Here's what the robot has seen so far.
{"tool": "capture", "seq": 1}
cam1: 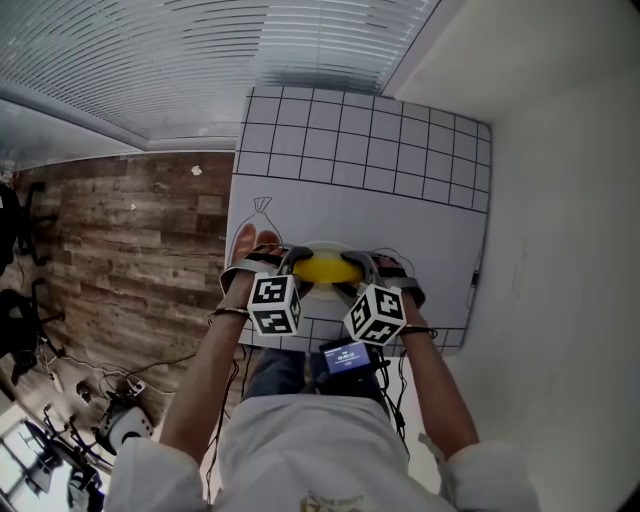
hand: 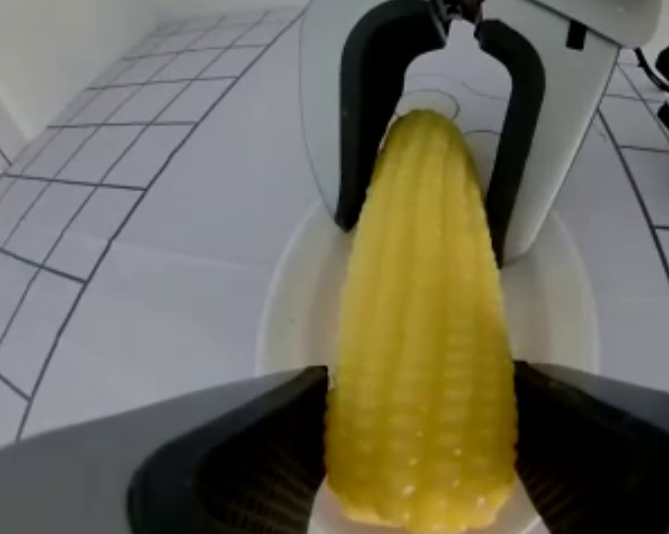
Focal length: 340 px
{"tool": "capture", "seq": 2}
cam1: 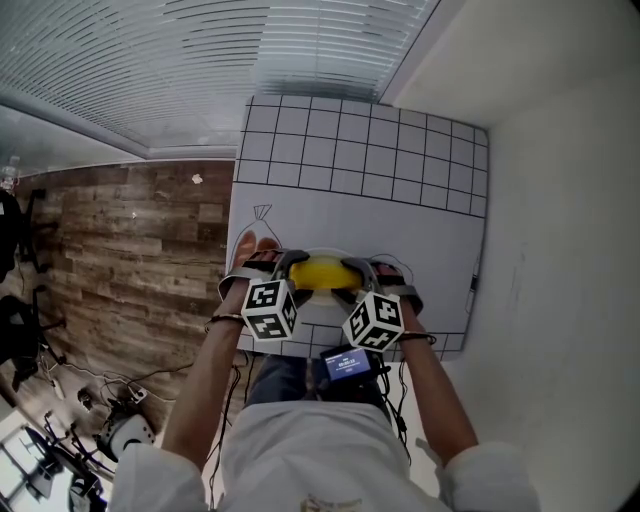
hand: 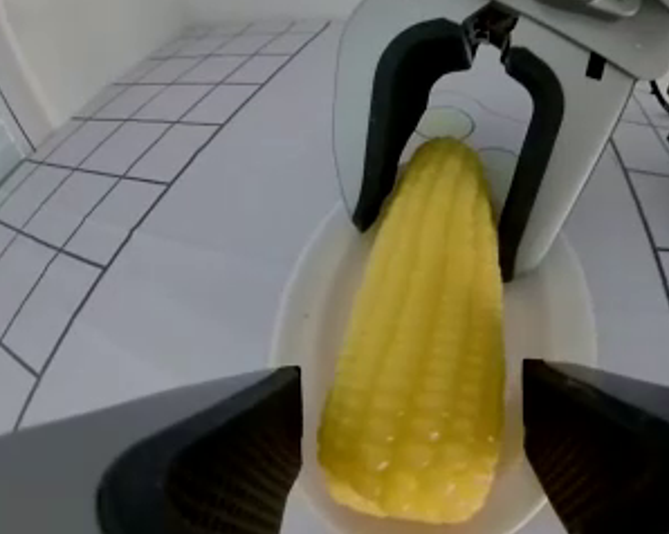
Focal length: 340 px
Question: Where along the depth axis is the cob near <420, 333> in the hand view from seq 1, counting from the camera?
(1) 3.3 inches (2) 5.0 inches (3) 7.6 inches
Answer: (1) 3.3 inches

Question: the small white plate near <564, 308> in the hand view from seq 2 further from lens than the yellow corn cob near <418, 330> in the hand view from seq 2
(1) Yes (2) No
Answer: (1) Yes

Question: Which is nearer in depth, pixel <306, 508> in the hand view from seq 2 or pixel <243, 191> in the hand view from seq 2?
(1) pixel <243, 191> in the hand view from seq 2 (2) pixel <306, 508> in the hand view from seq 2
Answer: (2) pixel <306, 508> in the hand view from seq 2

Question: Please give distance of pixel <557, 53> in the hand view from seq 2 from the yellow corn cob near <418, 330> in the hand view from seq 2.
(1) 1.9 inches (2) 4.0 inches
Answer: (2) 4.0 inches

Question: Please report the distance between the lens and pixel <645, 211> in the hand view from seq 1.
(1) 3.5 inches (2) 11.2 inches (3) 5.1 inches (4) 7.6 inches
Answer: (3) 5.1 inches

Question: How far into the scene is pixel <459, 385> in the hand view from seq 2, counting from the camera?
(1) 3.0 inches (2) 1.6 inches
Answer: (1) 3.0 inches

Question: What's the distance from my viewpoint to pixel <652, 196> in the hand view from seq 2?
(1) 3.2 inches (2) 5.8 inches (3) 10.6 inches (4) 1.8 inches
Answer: (2) 5.8 inches

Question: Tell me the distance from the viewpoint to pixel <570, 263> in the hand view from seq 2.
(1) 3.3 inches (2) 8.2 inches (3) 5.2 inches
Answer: (3) 5.2 inches

